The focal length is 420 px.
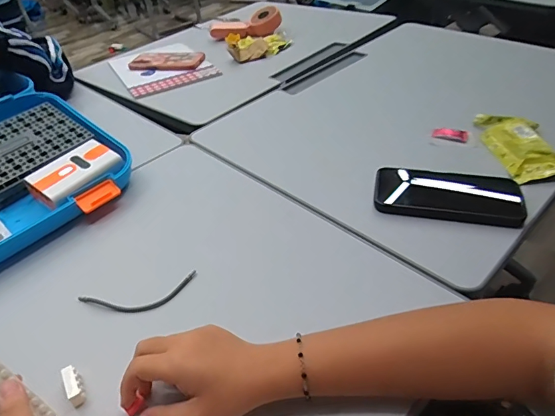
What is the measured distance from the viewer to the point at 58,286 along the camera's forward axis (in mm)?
512

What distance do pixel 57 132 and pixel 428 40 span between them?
2.834 feet

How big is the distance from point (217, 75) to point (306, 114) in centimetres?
22.6

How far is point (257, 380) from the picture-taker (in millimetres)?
330

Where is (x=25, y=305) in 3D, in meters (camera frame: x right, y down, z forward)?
(-0.301, 0.116, 0.489)

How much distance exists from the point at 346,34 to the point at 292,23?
169mm

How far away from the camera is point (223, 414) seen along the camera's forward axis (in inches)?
12.86

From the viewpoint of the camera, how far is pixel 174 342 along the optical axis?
0.35 meters

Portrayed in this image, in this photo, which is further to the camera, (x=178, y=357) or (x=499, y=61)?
(x=499, y=61)

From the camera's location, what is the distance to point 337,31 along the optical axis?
1.15 m

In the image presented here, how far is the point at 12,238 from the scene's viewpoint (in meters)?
0.49

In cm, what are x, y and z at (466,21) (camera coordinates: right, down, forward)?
(58.7, -58.2, 134.2)

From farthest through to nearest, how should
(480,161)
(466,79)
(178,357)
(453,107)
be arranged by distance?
(453,107) → (466,79) → (480,161) → (178,357)

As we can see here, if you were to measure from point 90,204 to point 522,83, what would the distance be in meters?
1.07

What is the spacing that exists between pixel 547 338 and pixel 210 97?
0.69 m

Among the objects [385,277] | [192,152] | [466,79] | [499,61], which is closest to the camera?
[385,277]

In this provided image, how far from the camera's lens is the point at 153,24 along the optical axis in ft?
8.65

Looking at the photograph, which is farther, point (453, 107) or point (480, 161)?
point (453, 107)

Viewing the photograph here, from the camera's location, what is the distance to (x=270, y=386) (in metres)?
0.33

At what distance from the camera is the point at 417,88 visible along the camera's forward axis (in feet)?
4.09

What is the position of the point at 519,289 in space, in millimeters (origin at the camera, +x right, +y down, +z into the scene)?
(633, 215, 1138)

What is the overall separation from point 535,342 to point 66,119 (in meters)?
0.65

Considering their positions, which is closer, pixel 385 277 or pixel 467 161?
pixel 385 277
